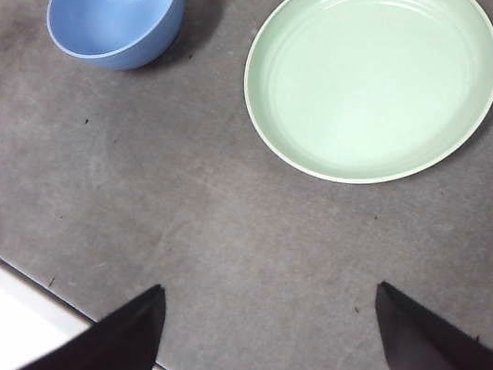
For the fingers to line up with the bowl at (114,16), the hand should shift 163 millimetres to the left.
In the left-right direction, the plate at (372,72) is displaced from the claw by 88 millimetres to the right.
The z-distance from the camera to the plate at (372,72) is 361 millimetres.
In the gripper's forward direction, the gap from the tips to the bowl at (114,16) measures 376 millimetres.
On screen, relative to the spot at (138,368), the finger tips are higher.
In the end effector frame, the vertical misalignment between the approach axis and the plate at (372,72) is 41 millimetres up.
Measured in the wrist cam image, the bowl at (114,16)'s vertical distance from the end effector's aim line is 89 millimetres up.
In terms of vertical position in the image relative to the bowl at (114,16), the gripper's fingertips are further down.
